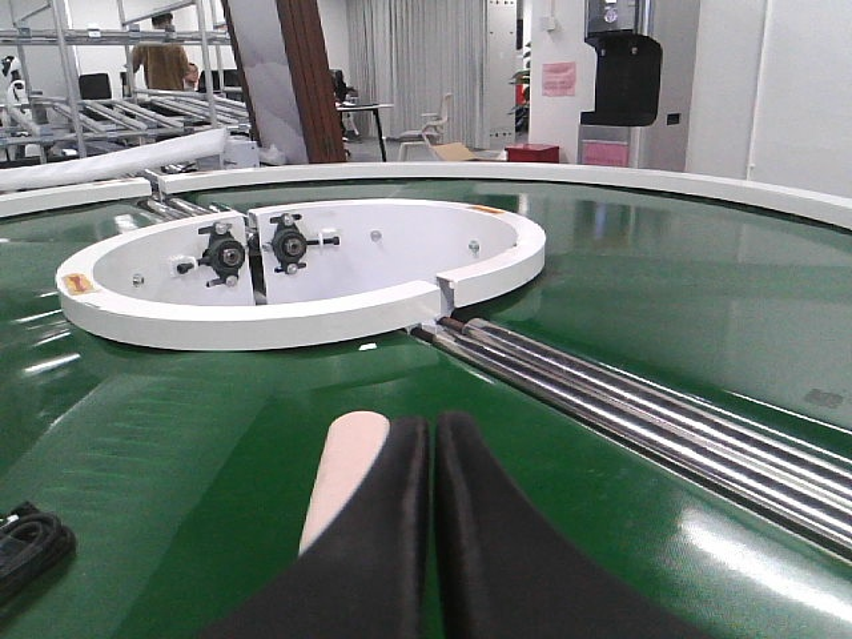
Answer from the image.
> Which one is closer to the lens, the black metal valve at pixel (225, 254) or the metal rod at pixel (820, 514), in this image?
the metal rod
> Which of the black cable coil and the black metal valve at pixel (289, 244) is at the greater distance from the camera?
the black metal valve
